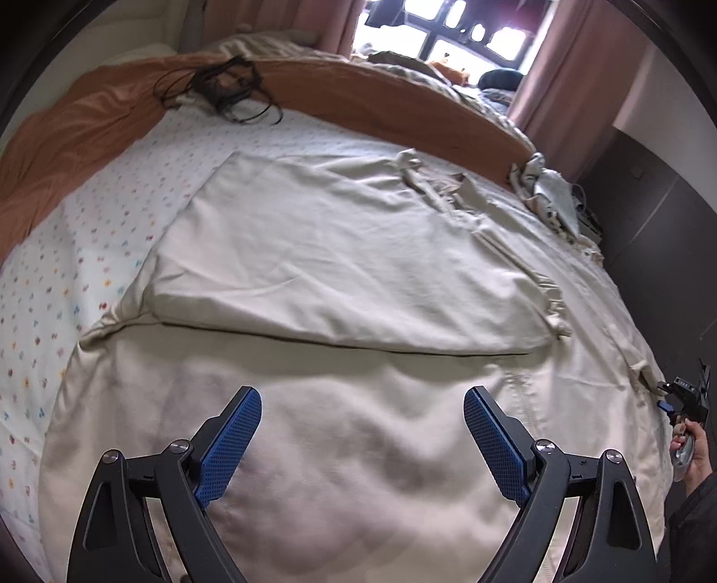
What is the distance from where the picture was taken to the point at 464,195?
1.510ft

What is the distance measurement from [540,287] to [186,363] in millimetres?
410

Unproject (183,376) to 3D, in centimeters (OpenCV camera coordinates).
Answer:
(-11.0, 4.1, 14.2)

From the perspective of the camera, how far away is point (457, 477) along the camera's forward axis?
15.2cm

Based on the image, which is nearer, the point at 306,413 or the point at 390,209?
the point at 306,413

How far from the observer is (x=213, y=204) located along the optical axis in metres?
0.244

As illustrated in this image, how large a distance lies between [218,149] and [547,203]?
29.68 inches

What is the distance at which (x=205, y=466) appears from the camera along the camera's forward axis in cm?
6.1

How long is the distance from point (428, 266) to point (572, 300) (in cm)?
31.3

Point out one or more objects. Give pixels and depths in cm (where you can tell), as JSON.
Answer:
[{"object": "large cream jacket", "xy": [341, 404], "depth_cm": 16.4}, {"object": "orange blanket", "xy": [90, 117]}]

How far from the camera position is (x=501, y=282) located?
0.311m

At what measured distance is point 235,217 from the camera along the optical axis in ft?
0.804

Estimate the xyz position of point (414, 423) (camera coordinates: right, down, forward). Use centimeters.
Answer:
(3.6, 7.4, 17.1)

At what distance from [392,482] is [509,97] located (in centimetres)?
196.2

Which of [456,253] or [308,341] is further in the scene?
[456,253]

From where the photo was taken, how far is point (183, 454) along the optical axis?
2.48 inches

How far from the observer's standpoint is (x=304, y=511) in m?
0.115

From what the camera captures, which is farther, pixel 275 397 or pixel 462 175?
pixel 462 175
